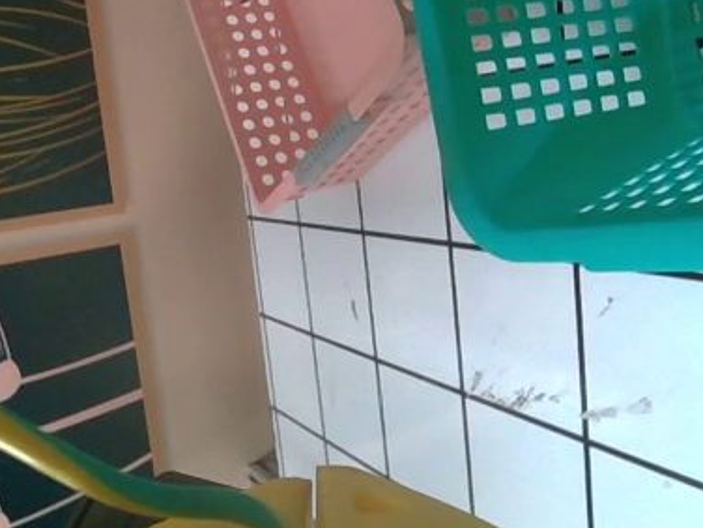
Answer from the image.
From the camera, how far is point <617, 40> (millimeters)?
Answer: 317 millimeters
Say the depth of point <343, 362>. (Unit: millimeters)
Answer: 625 millimeters
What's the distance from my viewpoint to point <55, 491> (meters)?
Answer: 0.739 meters
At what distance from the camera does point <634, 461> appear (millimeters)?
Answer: 388 millimeters
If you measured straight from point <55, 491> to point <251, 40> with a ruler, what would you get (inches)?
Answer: 19.6 inches
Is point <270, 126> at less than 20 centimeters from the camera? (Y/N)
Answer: N
